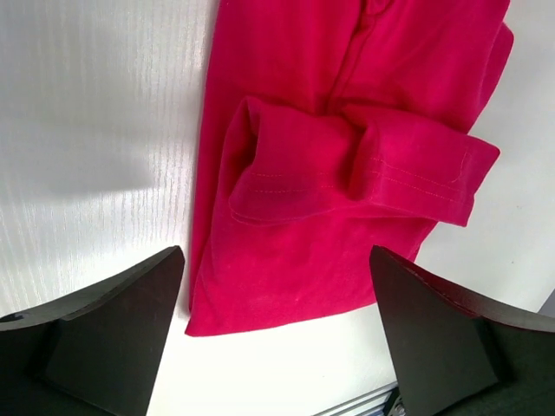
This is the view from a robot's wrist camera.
- How far would the fingers have to move in a straight line to touch the cloth at (343, 104)? Report lengths in millimetres. Number only.
= 92
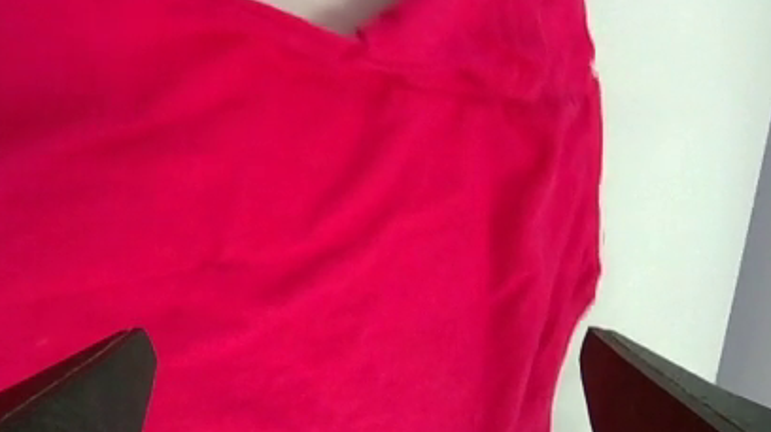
- How far would the fingers have to move in a straight line to touch the red fabric at (42, 146)? Report lengths in millimetres. Number only.
= 124
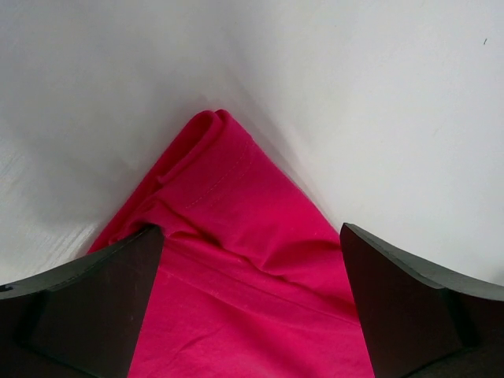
- How far would the fingers have to move in a straight line to touch the fabric at (250, 301)? Report lengths in millimetres. Number only.
= 74
